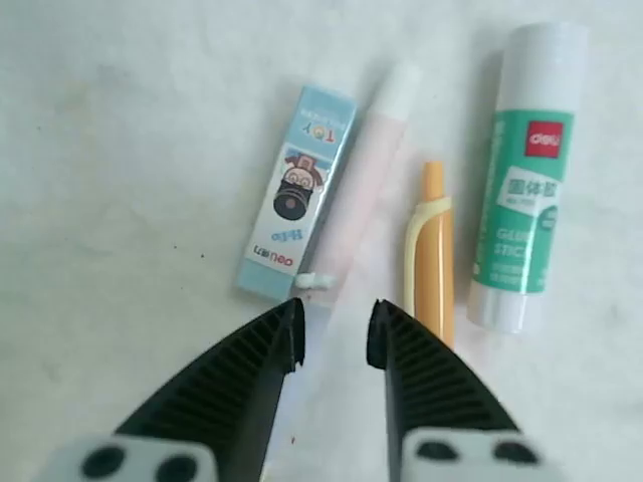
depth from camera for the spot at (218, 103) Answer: 5.3 in.
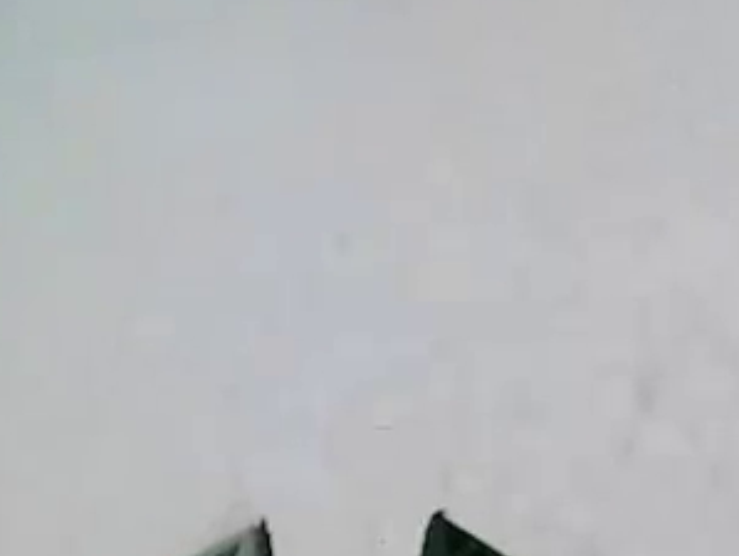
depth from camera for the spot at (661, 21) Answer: 12.0 in.
